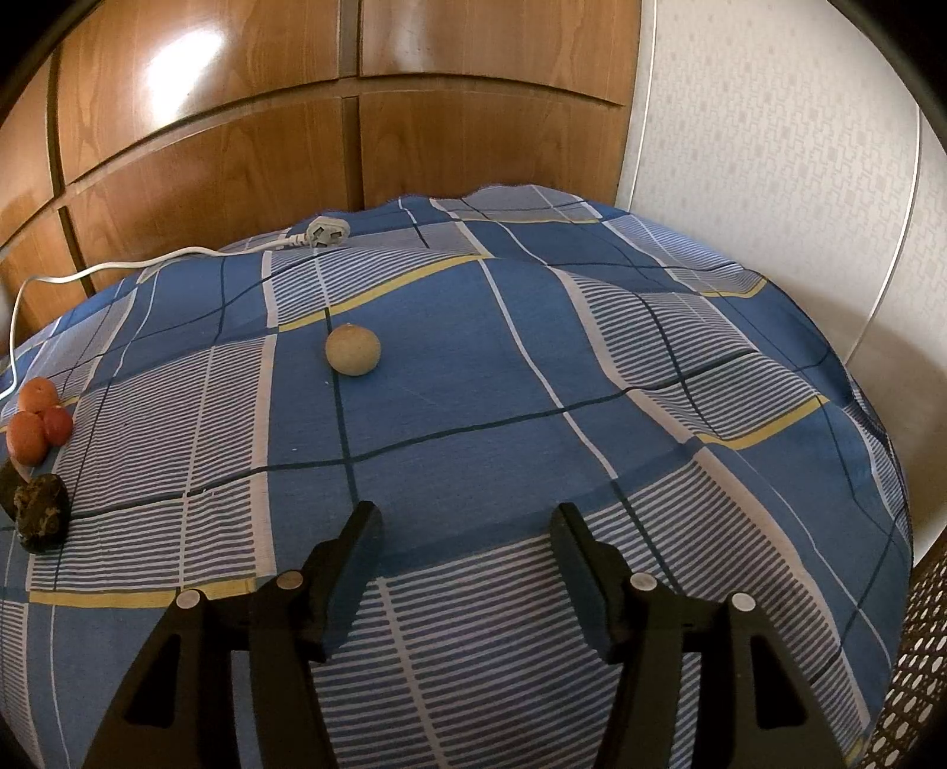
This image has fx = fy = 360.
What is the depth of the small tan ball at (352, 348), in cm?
17.3
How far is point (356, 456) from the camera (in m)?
0.139
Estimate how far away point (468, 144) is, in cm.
35.4
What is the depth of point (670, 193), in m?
0.380
